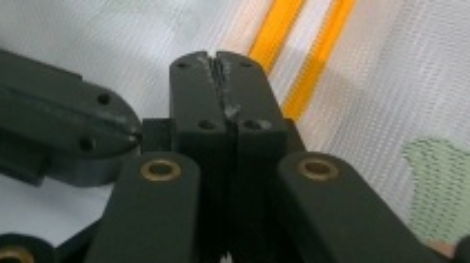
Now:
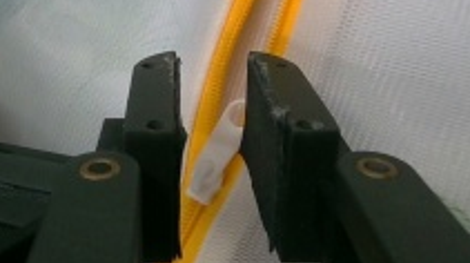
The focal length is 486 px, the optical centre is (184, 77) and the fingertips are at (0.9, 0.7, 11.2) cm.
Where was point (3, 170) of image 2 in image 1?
[0, 72]
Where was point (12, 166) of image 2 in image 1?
[11, 68]
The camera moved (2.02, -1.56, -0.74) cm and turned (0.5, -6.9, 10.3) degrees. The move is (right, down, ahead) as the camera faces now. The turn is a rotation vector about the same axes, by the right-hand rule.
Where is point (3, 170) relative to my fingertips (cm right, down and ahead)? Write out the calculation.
Match in image 1: (0, 72)
Lens distortion: small
With the camera's turn undone = (0, 72) rotated by (-0.5, 6.9, -10.3) degrees = (66, 103)
Parallax in y = 103 - 170 = -67 px
Pixels from centre = 103 - 77 = 26 px
Depth = (focal length × move down - pixels from centre × move ahead) / parallax = (486 × (-1.56) - 26 × (-0.74)) / (-67) = (-758.16 - (-19.24)) / (-67) = -738.92 / (-67) = 11.0 cm
Right of the camera = (x - centre x) × depth / focal length = (3 - 184) × 11.0 / 486 = -4.1 cm
Down from the camera = (y - centre y) × depth / focal length = (170 - 77) × 11.0 / 486 = 2.1 cm
Offset = (right, down, depth) - fingertips = (-4.1, 2.1, 11.0) - (0.9, 0.7, 11.2) = (-5.0, 1.4, -0.2) cm
Is that point where the fingertips would close? maybe
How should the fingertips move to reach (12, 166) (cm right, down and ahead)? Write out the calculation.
Match in image 1: (11, 68)
Lens distortion: small
With the camera's turn undone = (11, 68) rotated by (-0.5, 6.9, -10.3) degrees = (76, 97)
Parallax in y = 97 - 166 = -69 px
Pixels from centre = 97 - 77 = 20 px
Depth = (focal length × move down - pixels from centre × move ahead) / parallax = (486 × (-1.56) - 20 × (-0.74)) / (-69) = (-758.16 - (-14.8)) / (-69) = -743.36 / (-69) = 10.8 cm
Right of the camera = (x - centre x) × depth / focal length = (12 - 184) × 10.8 / 486 = -3.8 cm
Down from the camera = (y - centre y) × depth / focal length = (166 - 77) × 10.8 / 486 = 2.0 cm
Offset = (right, down, depth) - fingertips = (-3.8, 2.0, 10.8) - (0.9, 0.7, 11.2) = (-4.7, 1.3, -0.4) cm
Is that point where the fingertips would close? maybe
